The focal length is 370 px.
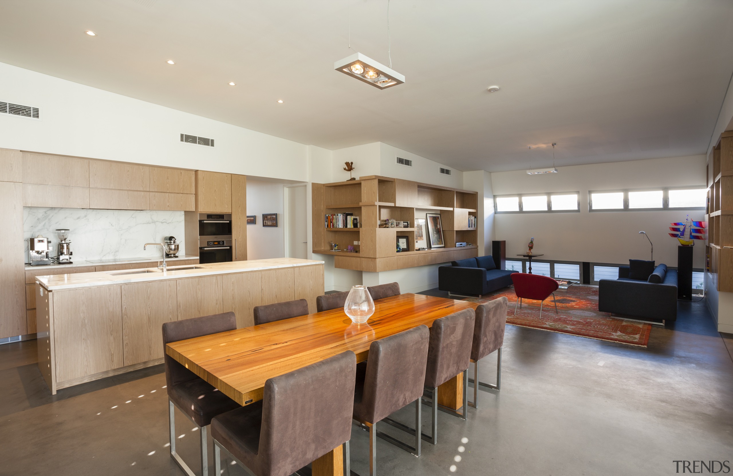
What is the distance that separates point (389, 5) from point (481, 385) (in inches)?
131

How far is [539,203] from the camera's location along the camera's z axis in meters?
10.1

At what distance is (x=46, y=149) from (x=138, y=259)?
181cm

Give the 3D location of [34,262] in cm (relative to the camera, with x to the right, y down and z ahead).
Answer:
(-427, 32, 474)

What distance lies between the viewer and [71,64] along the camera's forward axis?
4016 mm

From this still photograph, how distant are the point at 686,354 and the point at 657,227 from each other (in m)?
5.63

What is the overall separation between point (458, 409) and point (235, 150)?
5.28m

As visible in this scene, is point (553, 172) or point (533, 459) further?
point (553, 172)

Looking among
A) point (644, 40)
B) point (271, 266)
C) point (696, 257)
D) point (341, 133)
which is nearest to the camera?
point (644, 40)

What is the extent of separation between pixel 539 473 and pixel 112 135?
5.83 metres

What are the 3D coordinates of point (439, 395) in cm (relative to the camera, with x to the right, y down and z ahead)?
(60, 128, 299)

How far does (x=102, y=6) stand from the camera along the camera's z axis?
295cm

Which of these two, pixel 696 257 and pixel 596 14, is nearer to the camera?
pixel 596 14

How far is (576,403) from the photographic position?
3.01 m

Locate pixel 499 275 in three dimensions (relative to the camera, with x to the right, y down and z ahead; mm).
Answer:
(2845, 810, 7863)

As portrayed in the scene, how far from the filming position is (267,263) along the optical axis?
196 inches

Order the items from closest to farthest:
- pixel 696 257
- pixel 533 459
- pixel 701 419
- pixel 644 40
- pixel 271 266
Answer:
pixel 533 459 → pixel 701 419 → pixel 644 40 → pixel 271 266 → pixel 696 257

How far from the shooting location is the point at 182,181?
18.7ft

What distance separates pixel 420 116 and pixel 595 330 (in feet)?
12.8

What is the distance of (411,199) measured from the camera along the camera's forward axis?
779 cm

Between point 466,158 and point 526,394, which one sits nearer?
point 526,394

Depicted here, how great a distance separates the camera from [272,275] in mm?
4625

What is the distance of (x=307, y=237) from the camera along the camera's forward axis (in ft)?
25.1
